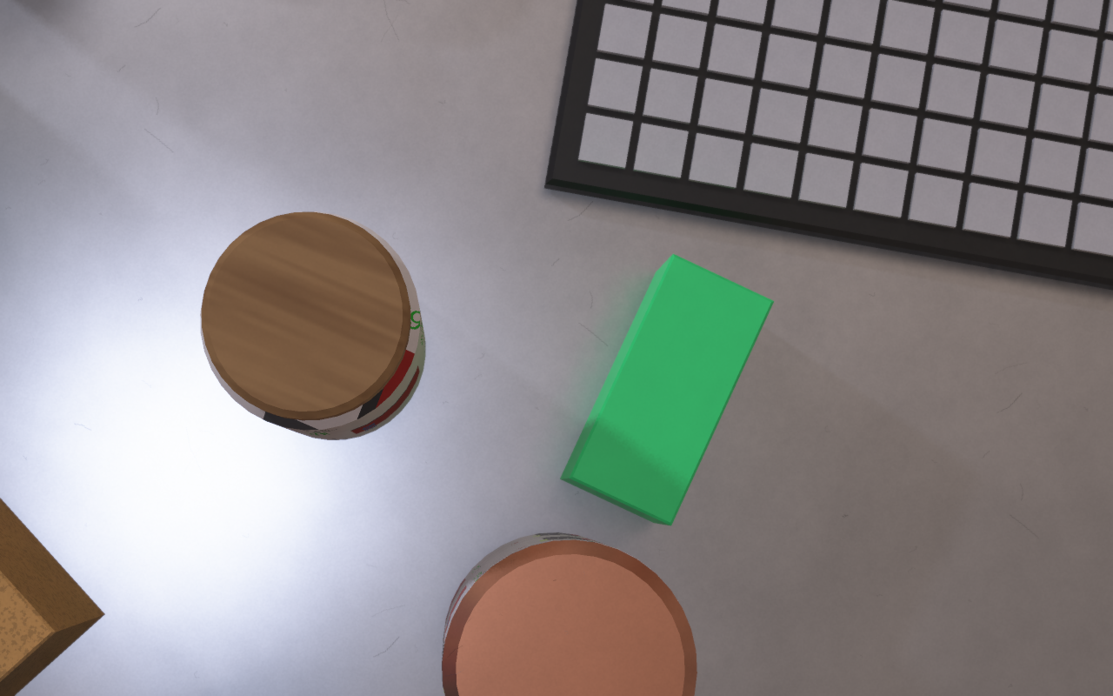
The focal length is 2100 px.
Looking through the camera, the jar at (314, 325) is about 56.9 cm away.
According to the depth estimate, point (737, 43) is 71.3 cm from the camera.
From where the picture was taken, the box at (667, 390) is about 66.2 cm away.
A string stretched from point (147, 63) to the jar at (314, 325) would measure 19.2 cm.
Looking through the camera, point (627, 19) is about 71.2 cm away.
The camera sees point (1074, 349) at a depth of 72.9 cm.
